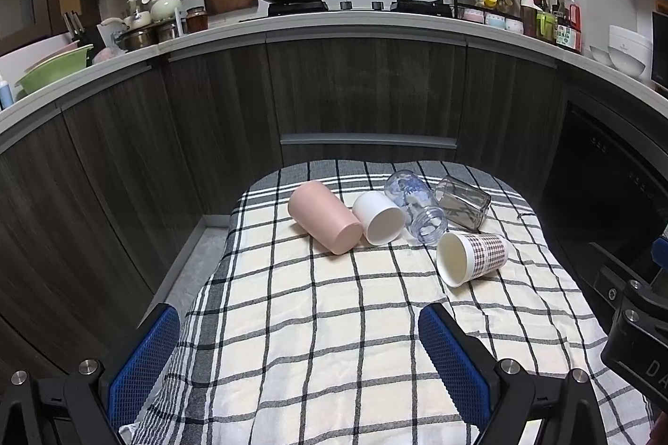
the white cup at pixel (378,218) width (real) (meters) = 0.06
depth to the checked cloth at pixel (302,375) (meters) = 0.28
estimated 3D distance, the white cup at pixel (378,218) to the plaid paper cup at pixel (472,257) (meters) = 0.14
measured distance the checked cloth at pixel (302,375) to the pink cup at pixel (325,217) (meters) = 0.22
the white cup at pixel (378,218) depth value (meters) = 0.40
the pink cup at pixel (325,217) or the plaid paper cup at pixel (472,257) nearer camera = plaid paper cup
